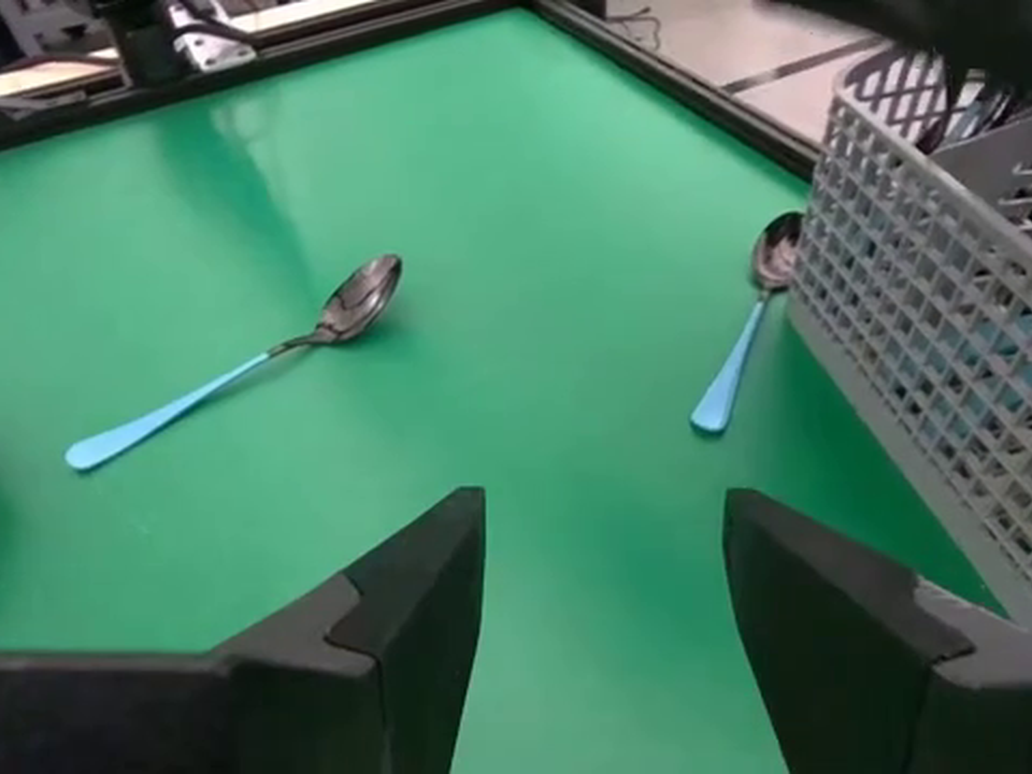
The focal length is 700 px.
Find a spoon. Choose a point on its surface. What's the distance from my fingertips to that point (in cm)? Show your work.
Where the fingertips would meet: pixel (609, 510), depth ≈ 10.9 cm
Spoon: pixel (357, 302), depth ≈ 39.3 cm
Forward = object depth - fingertip depth = 39.3 - 10.9 = 28.4 cm
Right of the fingertips ≈ -11.4 cm
Down from the fingertips ≈ -6.9 cm
Distance = √(forward² + right² + down²) = √(28.4² + (-11.4)² + (-6.9)²) = 31.4 cm
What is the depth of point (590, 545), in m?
0.306
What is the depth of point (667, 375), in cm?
37.1
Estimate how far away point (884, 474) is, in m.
0.321
